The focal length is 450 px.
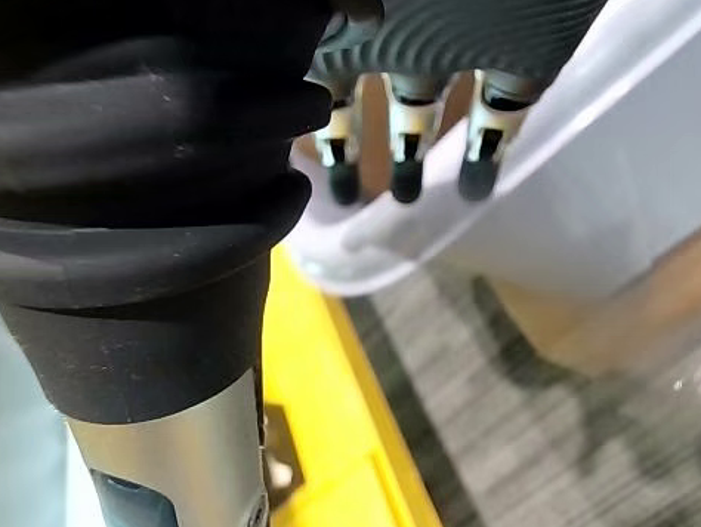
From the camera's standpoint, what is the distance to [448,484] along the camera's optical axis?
0.615 metres

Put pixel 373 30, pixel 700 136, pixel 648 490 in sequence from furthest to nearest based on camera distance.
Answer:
1. pixel 648 490
2. pixel 700 136
3. pixel 373 30

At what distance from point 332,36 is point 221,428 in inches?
2.84

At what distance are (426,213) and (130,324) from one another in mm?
135

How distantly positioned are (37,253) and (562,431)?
1.996 feet

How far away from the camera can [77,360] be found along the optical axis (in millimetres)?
69

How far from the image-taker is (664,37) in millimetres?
148

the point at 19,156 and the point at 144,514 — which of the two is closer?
the point at 19,156

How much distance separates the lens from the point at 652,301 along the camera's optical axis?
50.2 centimetres

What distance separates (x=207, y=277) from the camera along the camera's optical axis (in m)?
0.062

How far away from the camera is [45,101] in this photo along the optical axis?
1.88 inches

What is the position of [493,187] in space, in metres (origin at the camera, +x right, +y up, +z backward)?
(0.051, 0.027, -0.159)

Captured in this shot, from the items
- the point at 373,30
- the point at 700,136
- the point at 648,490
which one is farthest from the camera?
the point at 648,490

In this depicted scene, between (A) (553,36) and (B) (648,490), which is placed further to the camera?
(B) (648,490)

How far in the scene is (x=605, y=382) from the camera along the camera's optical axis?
1.743 feet

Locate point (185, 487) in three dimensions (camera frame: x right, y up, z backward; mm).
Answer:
(-31, -43, -86)

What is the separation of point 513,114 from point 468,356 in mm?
567

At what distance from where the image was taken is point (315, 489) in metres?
0.509

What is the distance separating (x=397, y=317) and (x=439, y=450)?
0.208m

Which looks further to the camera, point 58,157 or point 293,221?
point 293,221

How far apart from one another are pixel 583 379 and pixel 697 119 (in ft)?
1.342

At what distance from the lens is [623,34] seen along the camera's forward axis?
146mm

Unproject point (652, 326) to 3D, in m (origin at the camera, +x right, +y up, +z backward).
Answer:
(0.344, -0.071, -0.511)
